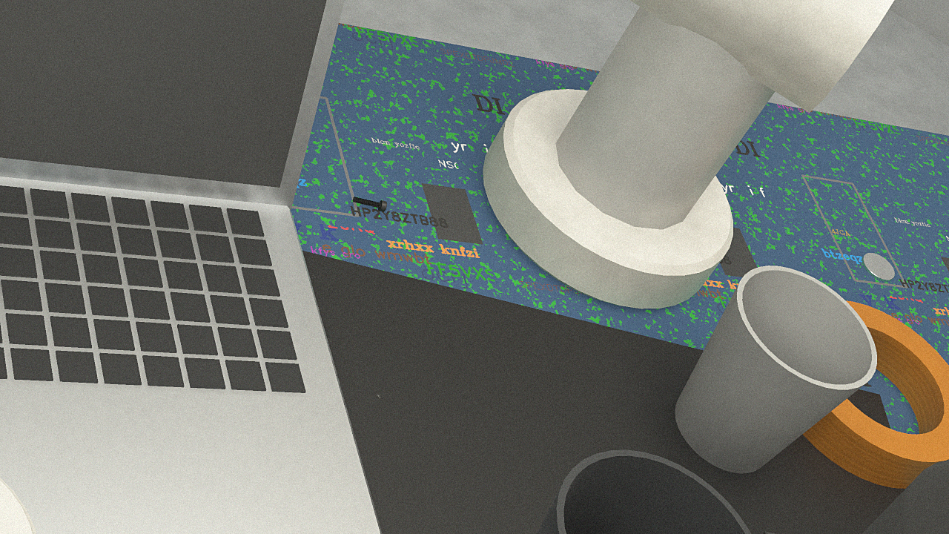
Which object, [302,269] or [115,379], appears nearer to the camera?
[115,379]

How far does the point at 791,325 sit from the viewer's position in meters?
0.887

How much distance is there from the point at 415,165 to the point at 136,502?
1.001ft

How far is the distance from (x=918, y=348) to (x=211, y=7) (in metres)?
0.445

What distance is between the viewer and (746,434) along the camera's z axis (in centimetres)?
85.3

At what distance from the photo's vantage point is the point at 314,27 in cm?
82.1

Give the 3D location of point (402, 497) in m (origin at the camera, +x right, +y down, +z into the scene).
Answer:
(-0.032, 0.103, 0.775)

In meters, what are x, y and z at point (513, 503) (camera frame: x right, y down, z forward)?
(0.018, 0.109, 0.801)

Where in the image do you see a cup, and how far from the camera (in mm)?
(758,389), 831 mm

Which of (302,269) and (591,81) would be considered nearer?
(302,269)

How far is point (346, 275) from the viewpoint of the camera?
33.79 inches

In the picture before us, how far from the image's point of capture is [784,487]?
0.887 m

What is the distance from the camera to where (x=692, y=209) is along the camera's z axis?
0.961 m

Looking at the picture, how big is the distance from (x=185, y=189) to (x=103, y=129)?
5.2cm

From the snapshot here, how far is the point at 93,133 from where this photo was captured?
79.8cm

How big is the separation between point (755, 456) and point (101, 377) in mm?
330

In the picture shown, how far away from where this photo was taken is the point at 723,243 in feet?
3.121

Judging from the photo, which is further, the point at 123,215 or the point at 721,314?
the point at 721,314
